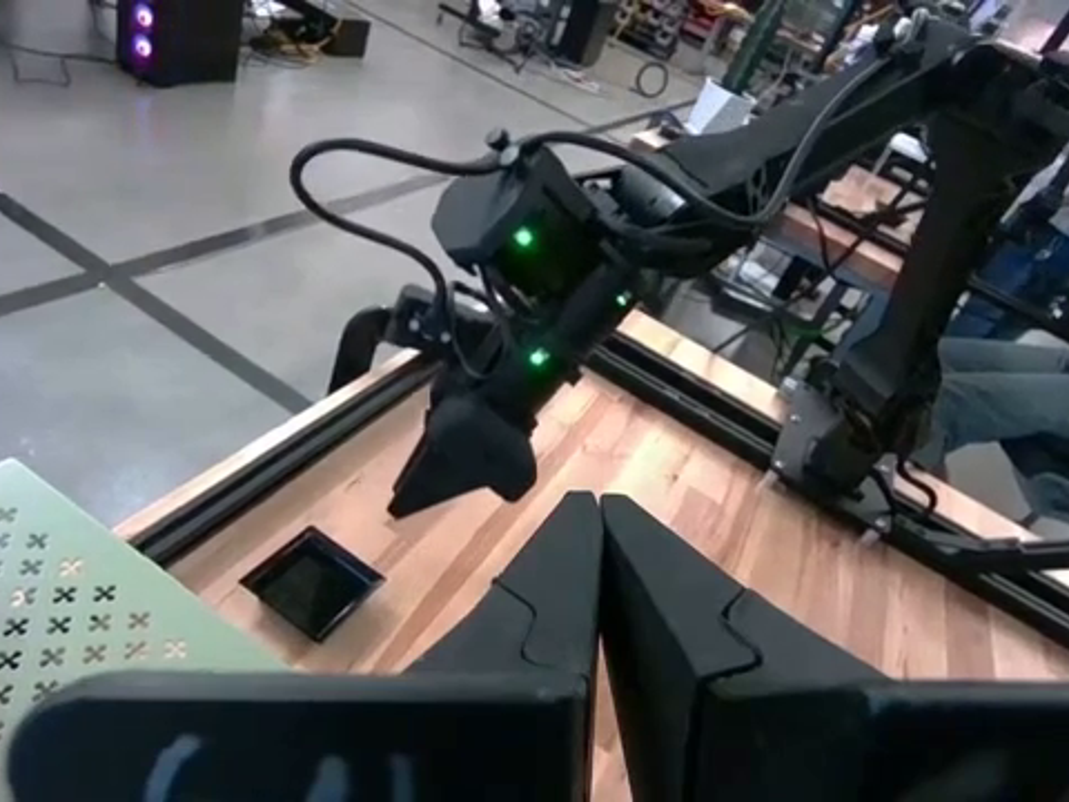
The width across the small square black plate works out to 5.5 cm.
